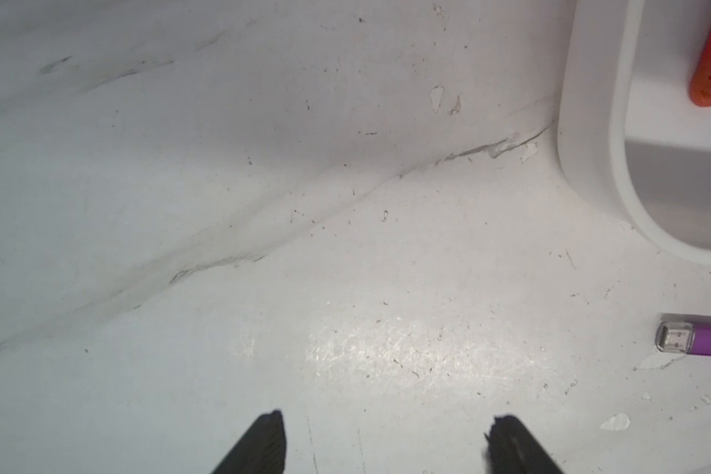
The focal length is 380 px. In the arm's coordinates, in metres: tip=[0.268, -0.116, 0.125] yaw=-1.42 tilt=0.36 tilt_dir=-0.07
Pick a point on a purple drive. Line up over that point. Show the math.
Purple drive: pixel (703, 340)
Where the gripper would land: (376, 298)
Offset right in the picture ≈ 0.186 m
Offset up in the picture ≈ -0.027 m
Picture right, in the arm's axes = (cos(yaw), sin(yaw)) = (cos(-1.42), sin(-1.42)) = (0.150, -0.989)
Picture up, in the arm's axes = (-sin(yaw), cos(yaw)) = (0.989, 0.150)
Move = offset right * picture right + offset up * picture up = 0.186 * (0.150, -0.989) + (-0.027) * (0.989, 0.150) = (0.001, -0.188) m
New position = tip + move = (0.268, -0.116) + (0.001, -0.188) = (0.269, -0.304) m
Length of the move = sqrt(0.001^2 + (-0.188)^2) = 0.188 m
Lined up before moving (within 0.02 m)? 0.188 >= 0.02, so no
